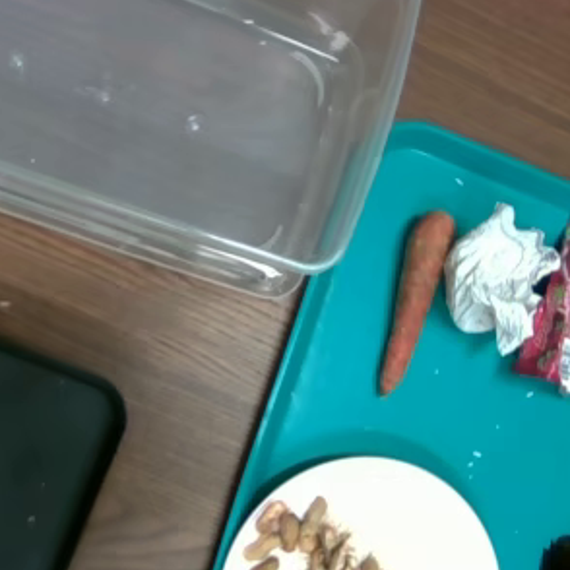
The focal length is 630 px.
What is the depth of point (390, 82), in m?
0.329
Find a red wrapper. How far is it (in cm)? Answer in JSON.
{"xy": [557, 353], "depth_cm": 42.0}
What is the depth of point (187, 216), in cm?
41.2
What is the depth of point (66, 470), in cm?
39.4
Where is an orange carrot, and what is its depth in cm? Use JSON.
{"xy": [431, 235], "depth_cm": 40.9}
